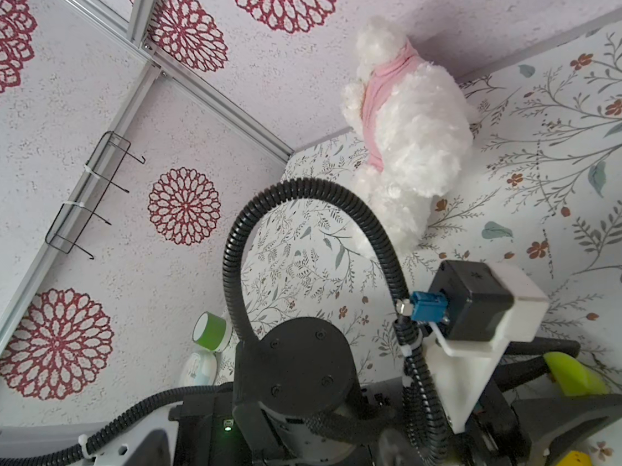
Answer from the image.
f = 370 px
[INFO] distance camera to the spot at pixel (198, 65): 797 mm
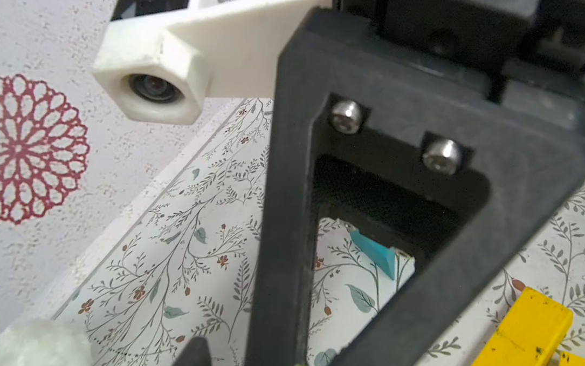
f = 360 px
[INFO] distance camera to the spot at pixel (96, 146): 508 mm
